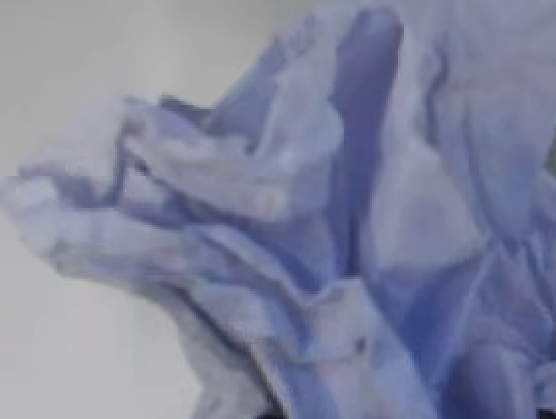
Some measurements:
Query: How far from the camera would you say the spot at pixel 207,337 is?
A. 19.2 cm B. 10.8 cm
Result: B.
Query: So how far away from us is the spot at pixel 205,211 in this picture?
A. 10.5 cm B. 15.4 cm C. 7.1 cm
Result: A.
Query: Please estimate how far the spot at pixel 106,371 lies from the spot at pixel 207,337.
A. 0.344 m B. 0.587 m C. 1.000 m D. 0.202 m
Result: D.
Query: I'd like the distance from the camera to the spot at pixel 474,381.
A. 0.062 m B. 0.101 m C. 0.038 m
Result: B.
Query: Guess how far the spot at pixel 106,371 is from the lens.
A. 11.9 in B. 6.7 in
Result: A.
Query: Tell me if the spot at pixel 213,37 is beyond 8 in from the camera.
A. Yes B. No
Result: A.
